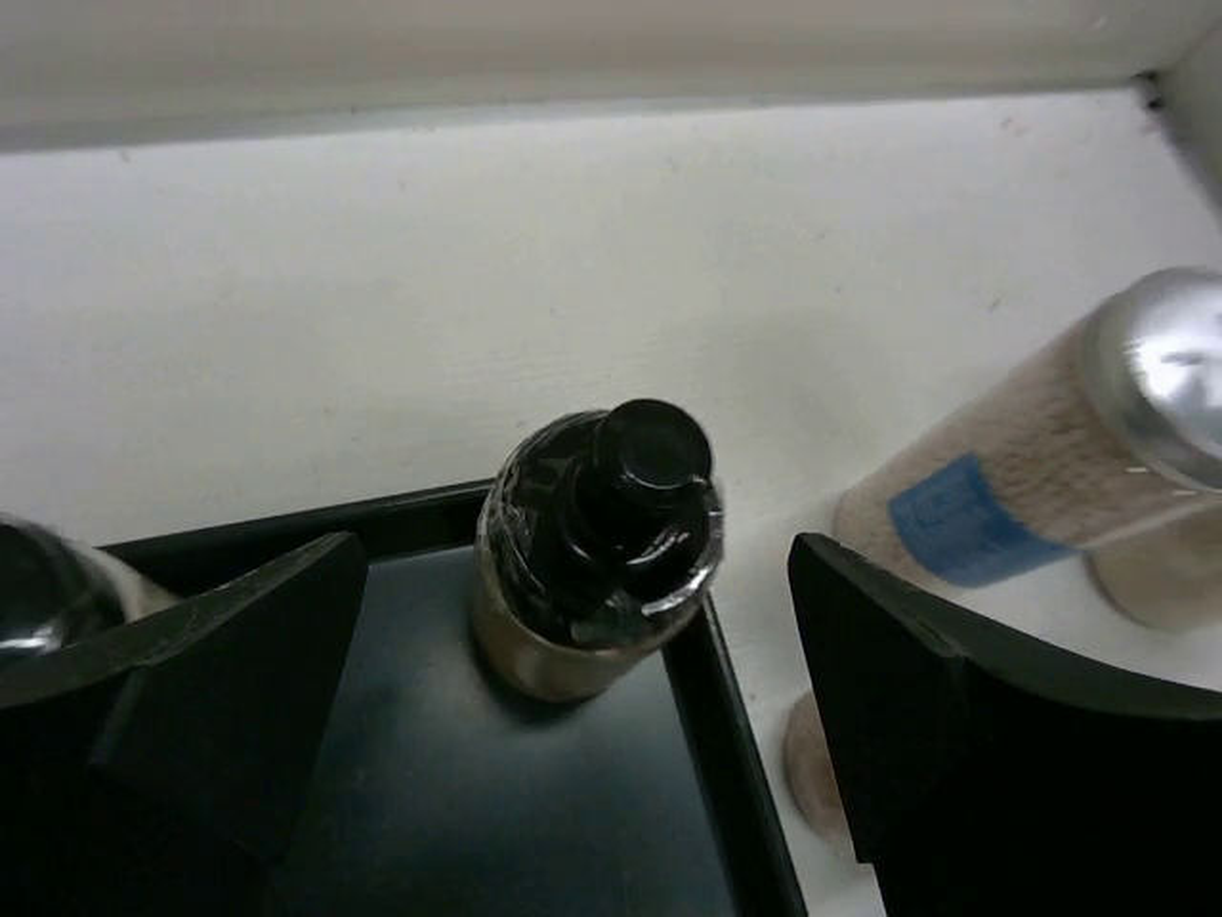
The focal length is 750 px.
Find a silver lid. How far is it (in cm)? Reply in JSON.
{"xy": [1152, 342], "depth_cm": 17.6}
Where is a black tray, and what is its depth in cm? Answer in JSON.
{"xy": [464, 797], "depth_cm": 24.7}
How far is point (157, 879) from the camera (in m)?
0.084
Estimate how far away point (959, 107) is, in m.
0.433
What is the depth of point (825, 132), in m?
0.404
